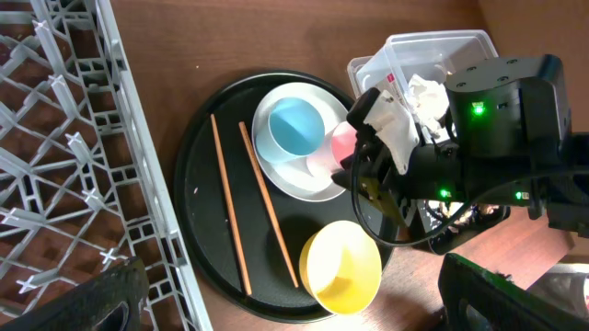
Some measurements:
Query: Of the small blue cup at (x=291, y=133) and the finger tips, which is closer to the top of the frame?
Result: The small blue cup at (x=291, y=133) is nearer the top of the frame than the finger tips.
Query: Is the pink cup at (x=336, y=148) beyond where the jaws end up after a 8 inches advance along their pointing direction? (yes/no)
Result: yes
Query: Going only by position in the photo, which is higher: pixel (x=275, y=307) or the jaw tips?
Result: The jaw tips are higher in the photo.
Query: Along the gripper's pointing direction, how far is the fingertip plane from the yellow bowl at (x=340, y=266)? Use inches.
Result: The forward offset of the yellow bowl at (x=340, y=266) from the gripper's fingertips along the gripper's axis is 10.4 inches.
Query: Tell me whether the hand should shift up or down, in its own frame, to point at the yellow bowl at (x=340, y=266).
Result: To aim directly at the yellow bowl at (x=340, y=266), the end effector must shift, in its own frame, down.
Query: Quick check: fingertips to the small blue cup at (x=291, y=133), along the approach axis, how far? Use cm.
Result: The forward distance from the fingertips along the gripper's axis to the small blue cup at (x=291, y=133) is 28.0 centimeters.
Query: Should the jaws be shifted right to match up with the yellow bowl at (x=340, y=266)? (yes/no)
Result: yes
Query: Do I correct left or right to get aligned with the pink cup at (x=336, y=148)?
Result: The pink cup at (x=336, y=148) lies to the gripper's right.
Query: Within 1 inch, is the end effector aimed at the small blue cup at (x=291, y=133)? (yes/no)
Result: no
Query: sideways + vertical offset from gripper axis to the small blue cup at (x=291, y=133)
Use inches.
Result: The in-plane displacement from the gripper axis to the small blue cup at (x=291, y=133) amounts to 0.2 inches to the left and 2.2 inches down.
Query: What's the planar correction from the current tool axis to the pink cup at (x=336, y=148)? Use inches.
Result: Aligning the claw with the pink cup at (x=336, y=148) in the gripper's own frame takes 2.1 inches to the right and 3.1 inches down.
